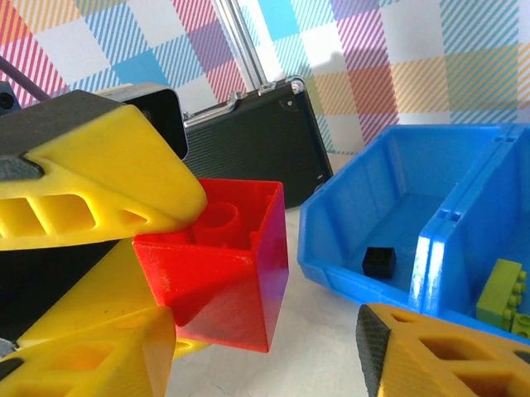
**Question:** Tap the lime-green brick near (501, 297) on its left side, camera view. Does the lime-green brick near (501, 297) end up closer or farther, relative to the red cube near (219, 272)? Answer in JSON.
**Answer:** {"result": "farther"}

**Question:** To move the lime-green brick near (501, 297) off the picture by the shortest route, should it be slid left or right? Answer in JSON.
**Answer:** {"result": "right"}

